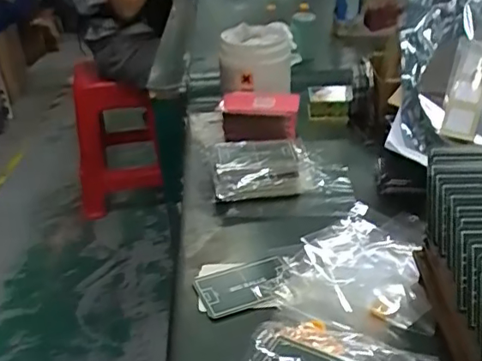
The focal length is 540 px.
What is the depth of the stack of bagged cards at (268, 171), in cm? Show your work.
Edges: (212, 174), (312, 168)
Real size ~ 11.0 cm
Size in pixels = sqrt((312 - 212)**2 + (174 - 168)**2) = 100 px
Depth = focal length * real size / size in pixels = 540 * 11.0 / 100 = 59.4 cm
